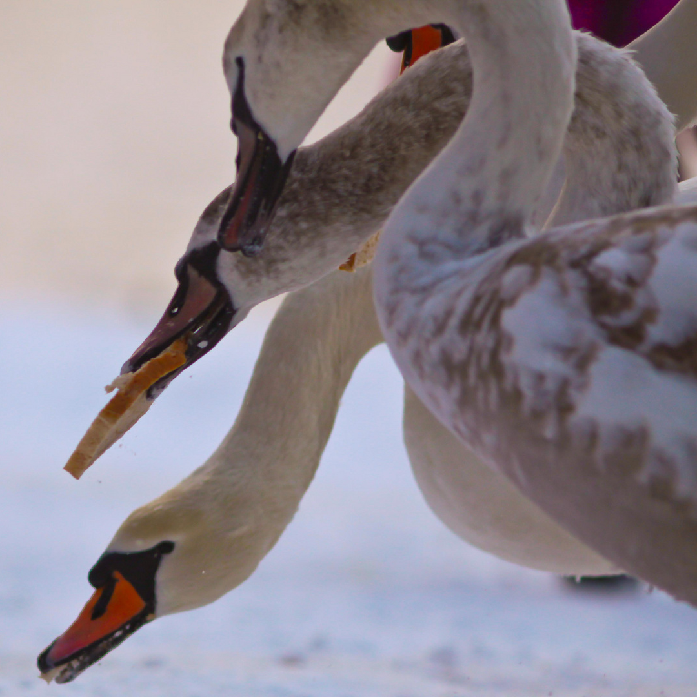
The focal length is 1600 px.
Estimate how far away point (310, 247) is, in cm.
74.8
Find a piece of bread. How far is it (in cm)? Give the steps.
Location: (124, 406)
Opposite edges: (69, 472), (182, 337)
Size in pixels = sqrt((182 - 69)**2 + (472 - 337)**2) = 176 px
Real size ~ 8.5 cm
Depth = focal length * real size / size in pixels = 1600 * 8.5 / 176 = 77.3 cm
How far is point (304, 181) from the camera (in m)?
0.745
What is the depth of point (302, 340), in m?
0.894
